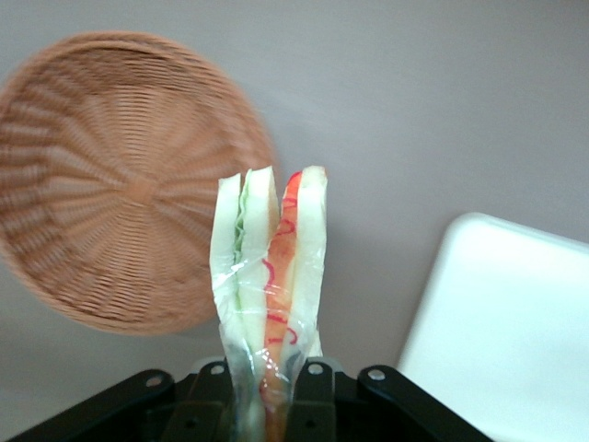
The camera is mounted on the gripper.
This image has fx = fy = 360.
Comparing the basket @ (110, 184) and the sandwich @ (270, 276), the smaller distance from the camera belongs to the sandwich.
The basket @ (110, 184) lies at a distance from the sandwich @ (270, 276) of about 319mm.
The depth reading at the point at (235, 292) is 135mm.
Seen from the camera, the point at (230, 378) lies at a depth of 119mm.
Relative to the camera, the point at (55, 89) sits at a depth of 346mm.
